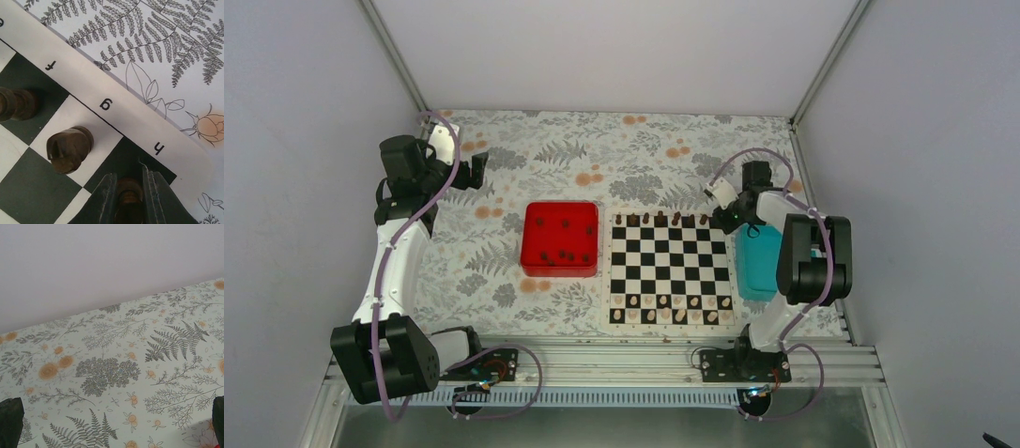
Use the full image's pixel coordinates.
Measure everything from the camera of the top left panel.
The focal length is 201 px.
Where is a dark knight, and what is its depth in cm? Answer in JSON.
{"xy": [68, 148], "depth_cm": 7.6}
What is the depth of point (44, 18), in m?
0.110
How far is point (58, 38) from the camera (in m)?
0.109
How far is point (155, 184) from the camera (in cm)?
7.3
